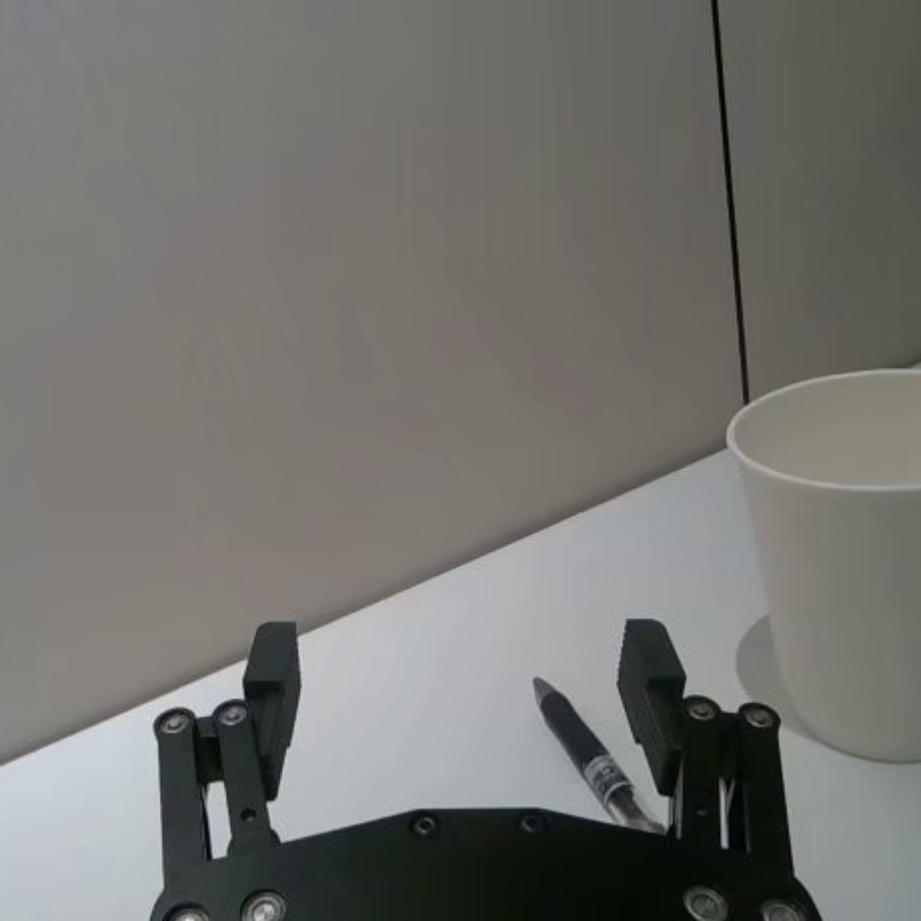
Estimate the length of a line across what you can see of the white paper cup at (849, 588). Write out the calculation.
Real size: about 12.6 cm
Opposite edges: (811, 729), (908, 372)
Size in pixels = sqrt((908 - 811)^2 + (729 - 372)^2) = 370 px
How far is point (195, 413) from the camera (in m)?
0.366
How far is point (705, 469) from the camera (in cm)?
47.3
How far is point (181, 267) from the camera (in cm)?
34.3
